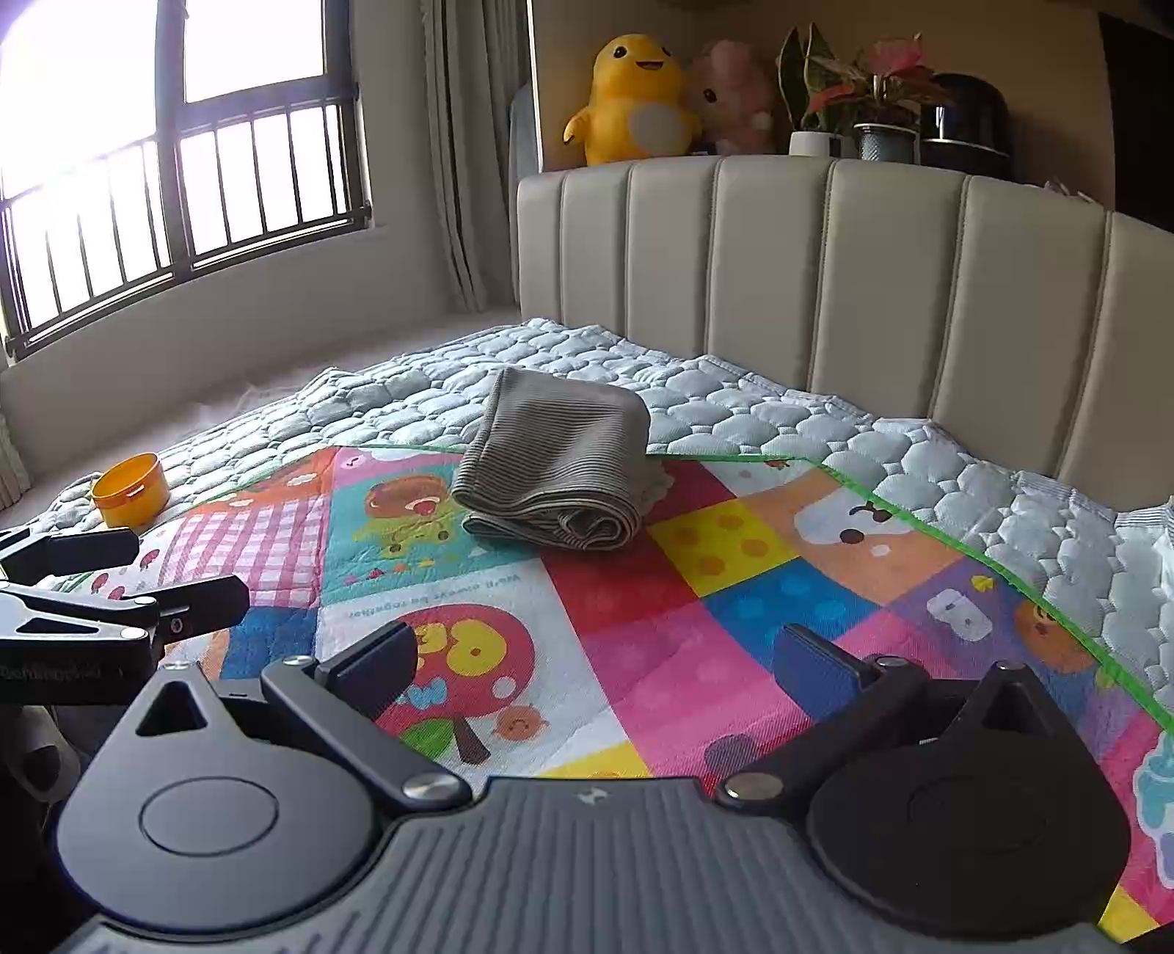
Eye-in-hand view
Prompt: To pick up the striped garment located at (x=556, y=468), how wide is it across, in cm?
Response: 19.5 cm.

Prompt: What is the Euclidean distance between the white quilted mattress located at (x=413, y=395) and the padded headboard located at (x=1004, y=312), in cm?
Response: 84.8 cm.

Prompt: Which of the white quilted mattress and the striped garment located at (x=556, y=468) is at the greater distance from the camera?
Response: The white quilted mattress.

